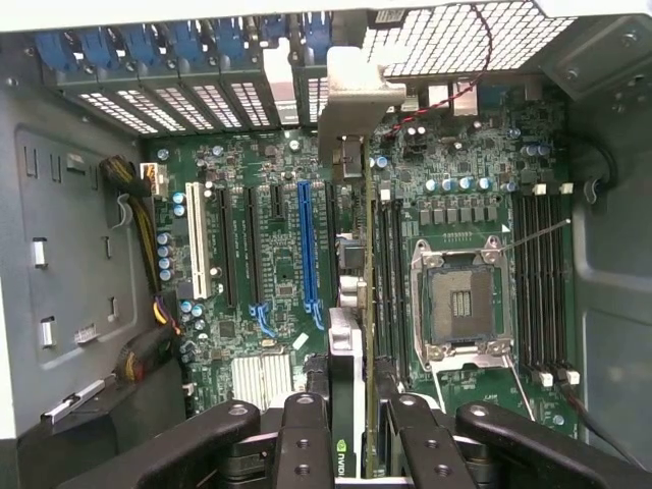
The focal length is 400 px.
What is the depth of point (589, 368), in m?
0.31
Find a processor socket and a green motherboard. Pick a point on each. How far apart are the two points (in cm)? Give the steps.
Processor socket: pixel (460, 300), depth ~ 31.4 cm
Green motherboard: pixel (255, 184), depth ~ 30.9 cm
Offset in the image plane ~ 18.3 cm
Depth offset = 31.4 - 30.9 = 0.5 cm
Straight-line distance = sqrt(offset in the image plane**2 + depth offset**2) = sqrt(18.3**2 + 0.5**2) = 18.3 cm
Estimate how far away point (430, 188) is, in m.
0.30
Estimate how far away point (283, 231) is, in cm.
31.0
